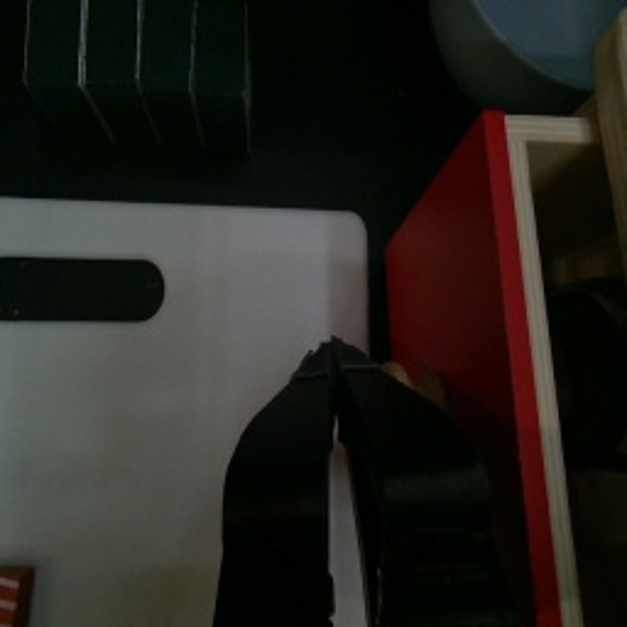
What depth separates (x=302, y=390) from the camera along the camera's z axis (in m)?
0.10

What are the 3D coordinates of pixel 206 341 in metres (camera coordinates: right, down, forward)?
(-0.052, 0.010, 0.188)

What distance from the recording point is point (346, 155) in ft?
0.71

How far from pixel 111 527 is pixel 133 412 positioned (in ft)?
0.12

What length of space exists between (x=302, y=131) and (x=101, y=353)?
0.14 meters

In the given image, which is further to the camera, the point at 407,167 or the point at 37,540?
the point at 407,167

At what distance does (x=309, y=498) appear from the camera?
0.234 ft

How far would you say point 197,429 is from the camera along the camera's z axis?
18.0cm

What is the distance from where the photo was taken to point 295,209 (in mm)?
207

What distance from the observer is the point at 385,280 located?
20.4 centimetres

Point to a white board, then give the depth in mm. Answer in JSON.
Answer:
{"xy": [182, 368], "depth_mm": 184}

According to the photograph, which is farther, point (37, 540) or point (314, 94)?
point (314, 94)

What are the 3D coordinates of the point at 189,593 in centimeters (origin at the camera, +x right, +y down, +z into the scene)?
(-5.4, 9.1, 16.6)

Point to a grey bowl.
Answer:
[527,30]

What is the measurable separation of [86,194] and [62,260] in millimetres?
29

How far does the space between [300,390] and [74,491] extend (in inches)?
5.10

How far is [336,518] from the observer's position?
17.8cm

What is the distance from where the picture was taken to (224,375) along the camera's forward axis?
186mm

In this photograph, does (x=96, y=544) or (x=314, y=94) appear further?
(x=314, y=94)
